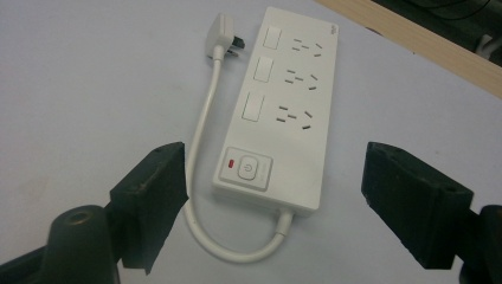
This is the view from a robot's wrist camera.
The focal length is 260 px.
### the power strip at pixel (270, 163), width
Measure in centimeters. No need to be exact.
Just about 8 centimeters.

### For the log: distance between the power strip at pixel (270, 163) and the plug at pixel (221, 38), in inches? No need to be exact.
5 inches or so.

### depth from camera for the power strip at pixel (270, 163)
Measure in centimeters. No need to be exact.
That's 21 centimeters.

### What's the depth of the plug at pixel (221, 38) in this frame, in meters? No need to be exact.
Roughly 0.25 meters.

